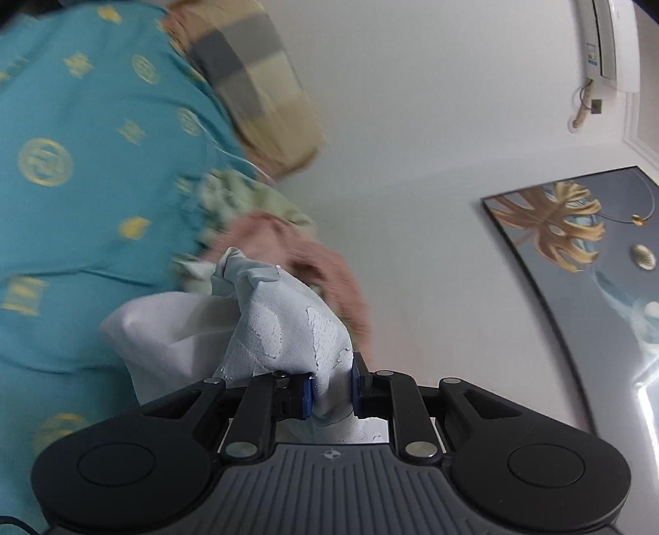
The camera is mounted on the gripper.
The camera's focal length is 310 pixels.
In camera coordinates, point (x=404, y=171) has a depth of 1337 millimeters.
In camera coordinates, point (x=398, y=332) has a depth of 907 millimeters.
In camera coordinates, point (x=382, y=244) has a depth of 1155 millimeters.
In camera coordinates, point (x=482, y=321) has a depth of 829 millimeters.
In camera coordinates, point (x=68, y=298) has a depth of 273 millimeters.
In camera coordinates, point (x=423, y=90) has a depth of 1038 millimeters.
